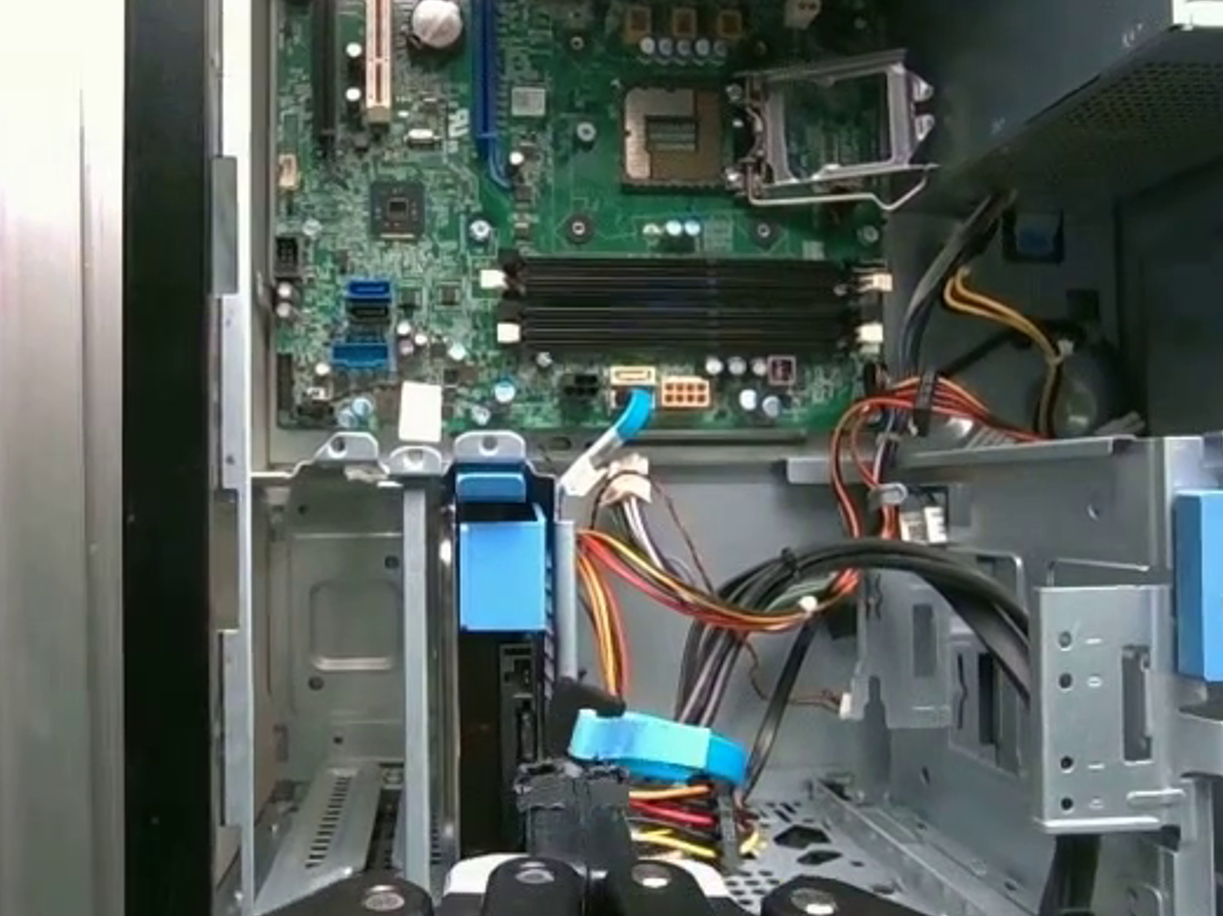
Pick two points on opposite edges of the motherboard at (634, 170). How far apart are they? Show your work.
Physical size: about 24.9 cm
Opposite edges: (275, 170), (916, 170)
Size in pixels = 916 - 275 = 641 px
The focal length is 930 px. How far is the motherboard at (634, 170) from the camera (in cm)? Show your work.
Depth = focal length * physical size / size in pixels = 930 * 24.9 / 641 = 36.1 cm
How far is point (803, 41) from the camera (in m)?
0.38
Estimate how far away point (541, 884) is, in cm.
11.8
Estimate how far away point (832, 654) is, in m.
0.39
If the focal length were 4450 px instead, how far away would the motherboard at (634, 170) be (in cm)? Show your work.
Depth = focal length * physical size / size in pixels = 4450 * 24.9 / 641 = 172.9 cm
